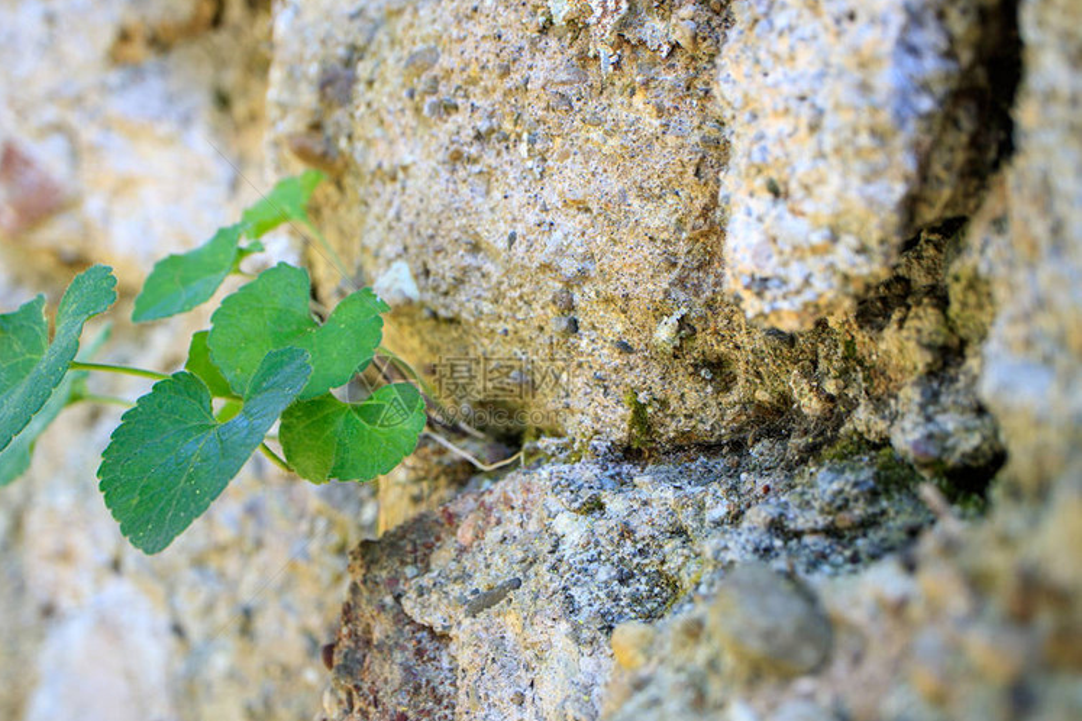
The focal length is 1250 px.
width of the weathered rock at <769, 623>? Answer in cm. Return JSON.
Answer:
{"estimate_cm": 2}
whats closer to the camera the thin stem at <118, 369> or the weathered rock at <769, 623>
Return JSON.
Answer:
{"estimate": "weathered rock"}
Need depth of the green plant at <194, 398> from the camera. Answer in cm. Return JSON.
Answer:
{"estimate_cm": 27}
How far does the camera sit from the green leaf at <15, 382>? Answer in cm. Return JSON.
Answer:
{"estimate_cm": 28}
